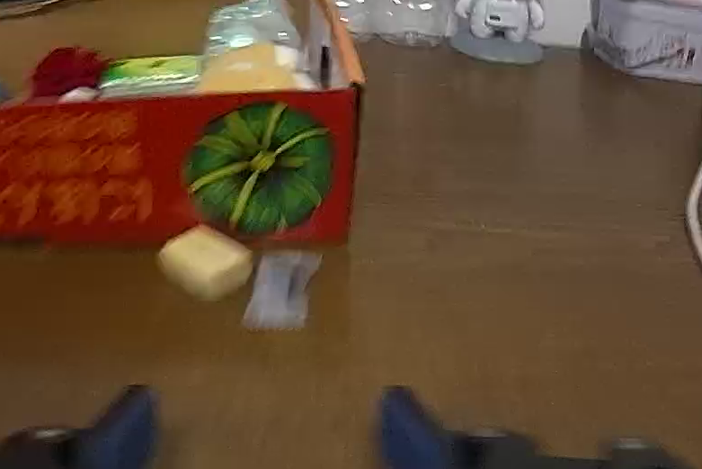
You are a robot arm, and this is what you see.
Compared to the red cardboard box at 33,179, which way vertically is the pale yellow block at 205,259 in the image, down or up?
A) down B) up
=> A)
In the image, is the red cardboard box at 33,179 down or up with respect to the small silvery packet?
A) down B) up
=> B)
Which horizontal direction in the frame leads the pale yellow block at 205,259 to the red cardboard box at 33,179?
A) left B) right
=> A)
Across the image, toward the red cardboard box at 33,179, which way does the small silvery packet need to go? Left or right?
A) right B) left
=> B)
